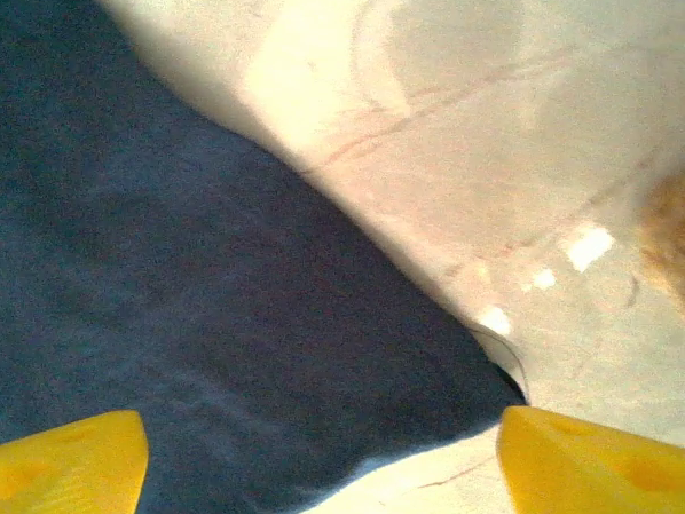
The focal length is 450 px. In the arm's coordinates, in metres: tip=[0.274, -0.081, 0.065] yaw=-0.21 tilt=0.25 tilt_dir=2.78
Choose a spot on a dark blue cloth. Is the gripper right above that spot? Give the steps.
Dark blue cloth: at (147, 265)
Where the gripper would land: (361, 305)
Gap right in the image: about -0.073 m
Gap up in the image: about 0.008 m
Image right, in the arm's axes = (cos(yaw), sin(yaw)) = (cos(-0.21), sin(-0.21)) = (0.978, -0.208)
Image up, in the arm's axes = (-sin(yaw), cos(yaw)) = (0.208, 0.978)
Move = gap right * image right + gap up * image up = -0.073 * (0.978, -0.208) + 0.008 * (0.208, 0.978) = (-0.070, 0.023) m
Target = tip + move = (0.274, -0.081) + (-0.070, 0.023) = (0.204, -0.058) m
Distance to move = sqrt((-0.070)^2 + 0.023^2) = 0.074 m
Lined up (within 0.02 m)? 0.074 >= 0.02, so no
